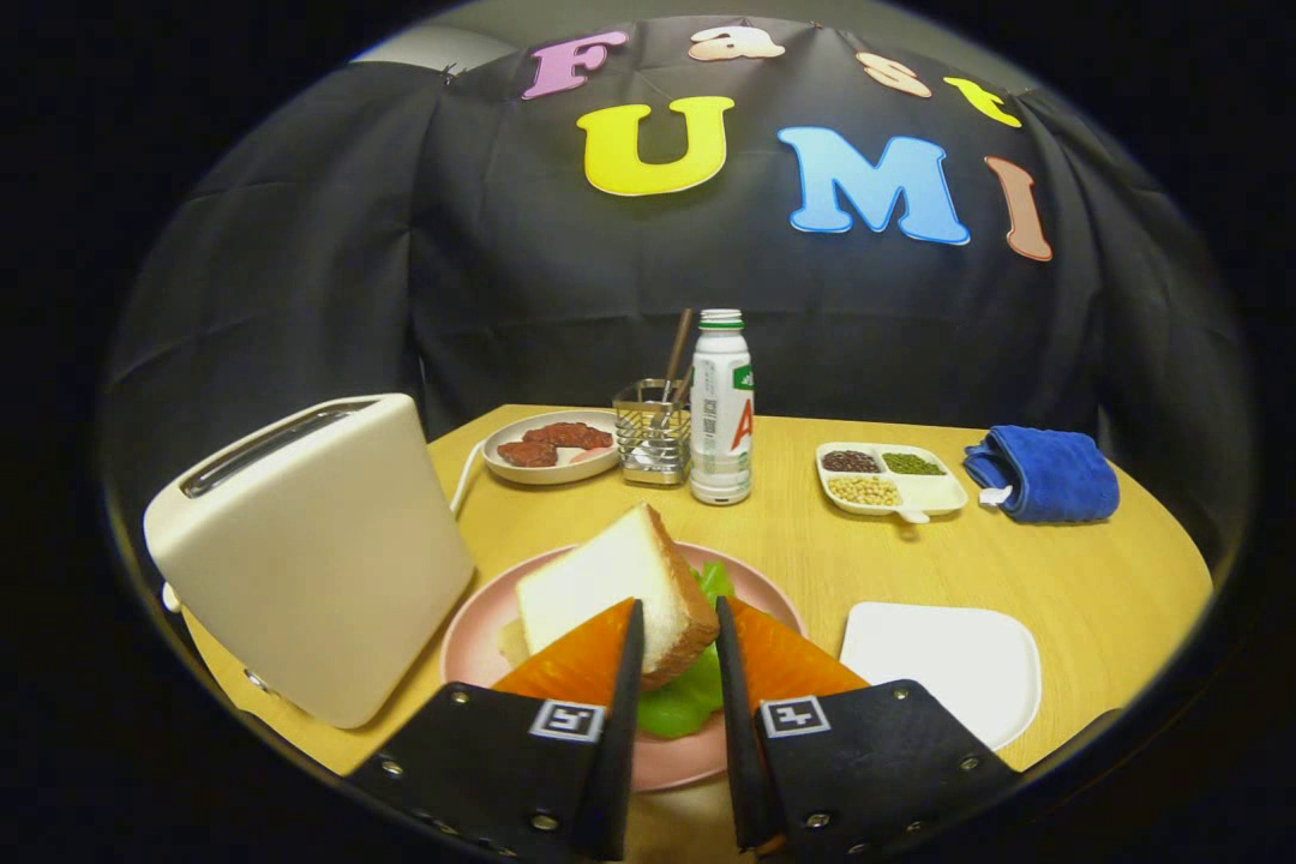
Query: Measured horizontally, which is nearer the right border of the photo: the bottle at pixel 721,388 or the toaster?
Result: the bottle
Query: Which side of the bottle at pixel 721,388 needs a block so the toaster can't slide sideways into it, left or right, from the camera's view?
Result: left
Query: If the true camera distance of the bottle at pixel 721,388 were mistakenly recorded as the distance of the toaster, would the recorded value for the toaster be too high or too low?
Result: too high
